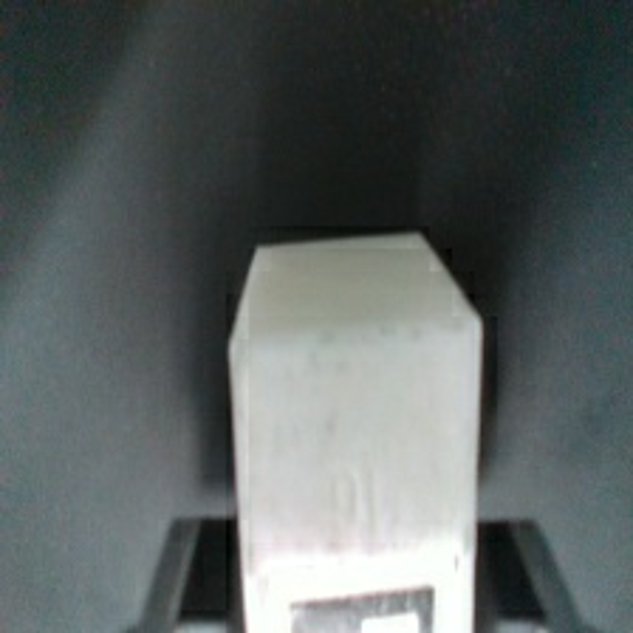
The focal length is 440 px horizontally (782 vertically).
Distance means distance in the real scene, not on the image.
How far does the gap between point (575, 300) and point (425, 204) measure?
0.031 meters

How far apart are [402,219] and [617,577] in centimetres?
6.6

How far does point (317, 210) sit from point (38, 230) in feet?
0.166

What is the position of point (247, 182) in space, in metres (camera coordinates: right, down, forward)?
(-0.013, -0.013, 0.081)

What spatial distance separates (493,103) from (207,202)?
52 mm

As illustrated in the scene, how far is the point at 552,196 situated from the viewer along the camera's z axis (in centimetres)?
8.3

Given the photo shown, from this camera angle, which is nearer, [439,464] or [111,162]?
[439,464]

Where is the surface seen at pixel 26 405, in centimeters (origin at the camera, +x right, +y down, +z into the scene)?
(-5.6, 1.0, 8.6)

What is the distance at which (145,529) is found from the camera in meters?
0.091

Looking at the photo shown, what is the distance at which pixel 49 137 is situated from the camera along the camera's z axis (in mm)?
78

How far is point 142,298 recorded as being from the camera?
0.273 ft

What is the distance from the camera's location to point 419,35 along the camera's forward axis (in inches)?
3.07

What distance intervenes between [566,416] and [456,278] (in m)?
0.029

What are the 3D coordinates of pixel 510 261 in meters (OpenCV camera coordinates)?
(0.036, -0.005, 0.085)

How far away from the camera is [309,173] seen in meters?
0.081

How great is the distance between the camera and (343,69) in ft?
0.258

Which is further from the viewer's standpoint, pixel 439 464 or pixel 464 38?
pixel 464 38

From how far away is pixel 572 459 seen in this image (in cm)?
9.1

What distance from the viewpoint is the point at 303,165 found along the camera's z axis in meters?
0.081

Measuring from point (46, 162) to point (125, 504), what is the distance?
3.9cm
